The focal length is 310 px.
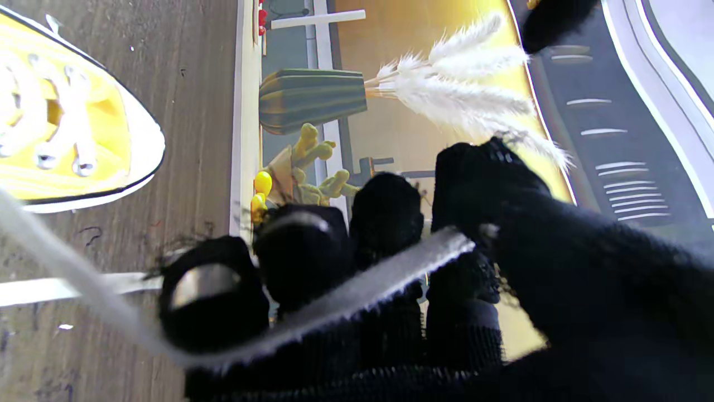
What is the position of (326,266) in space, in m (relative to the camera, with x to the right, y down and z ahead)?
(-0.007, 0.014, 0.072)

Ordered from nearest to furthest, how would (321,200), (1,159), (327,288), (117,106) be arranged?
(327,288), (1,159), (117,106), (321,200)

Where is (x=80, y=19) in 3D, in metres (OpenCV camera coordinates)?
(-0.186, -0.127, 0.203)

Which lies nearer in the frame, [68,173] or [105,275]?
[68,173]

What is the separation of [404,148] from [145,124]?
1.323 feet

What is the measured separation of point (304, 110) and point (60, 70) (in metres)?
0.412

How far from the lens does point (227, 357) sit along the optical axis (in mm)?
64

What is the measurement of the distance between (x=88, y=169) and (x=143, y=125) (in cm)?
5.4

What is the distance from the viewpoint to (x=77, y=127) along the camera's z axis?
13.3cm

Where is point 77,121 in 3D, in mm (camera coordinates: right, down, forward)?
(-123, -37, 133)

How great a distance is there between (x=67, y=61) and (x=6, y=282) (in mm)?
108

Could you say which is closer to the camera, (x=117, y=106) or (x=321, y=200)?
(x=117, y=106)

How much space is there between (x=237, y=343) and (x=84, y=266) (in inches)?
7.51

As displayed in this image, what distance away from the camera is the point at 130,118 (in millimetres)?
170

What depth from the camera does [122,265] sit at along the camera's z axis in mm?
222

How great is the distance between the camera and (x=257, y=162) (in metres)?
0.491

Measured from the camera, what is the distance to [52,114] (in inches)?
4.81

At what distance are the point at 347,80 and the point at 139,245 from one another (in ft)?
1.408

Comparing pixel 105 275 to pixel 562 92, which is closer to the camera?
pixel 105 275

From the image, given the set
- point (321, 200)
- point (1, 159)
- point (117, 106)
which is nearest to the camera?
point (1, 159)

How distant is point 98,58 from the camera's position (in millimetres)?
215

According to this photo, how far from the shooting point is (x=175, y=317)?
0.208ft

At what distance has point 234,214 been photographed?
1.479 ft
